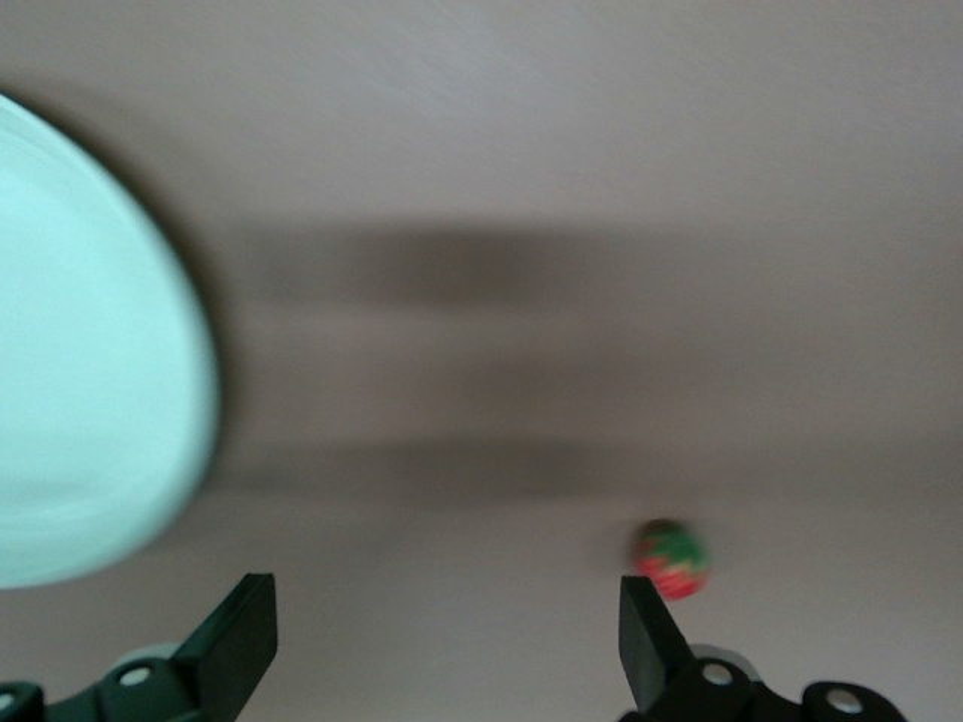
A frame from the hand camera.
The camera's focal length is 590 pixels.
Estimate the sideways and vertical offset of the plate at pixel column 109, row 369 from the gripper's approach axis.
138 mm left, then 56 mm up
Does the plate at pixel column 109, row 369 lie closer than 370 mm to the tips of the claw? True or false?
true
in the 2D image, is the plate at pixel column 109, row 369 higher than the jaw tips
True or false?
true
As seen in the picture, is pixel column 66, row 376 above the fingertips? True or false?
true
